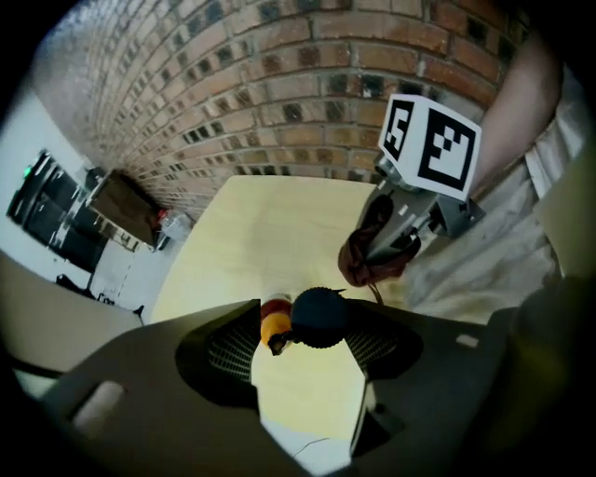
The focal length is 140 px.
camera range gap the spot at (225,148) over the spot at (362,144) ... 4.6 inches
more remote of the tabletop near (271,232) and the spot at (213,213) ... the spot at (213,213)
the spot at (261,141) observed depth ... 14.5 inches
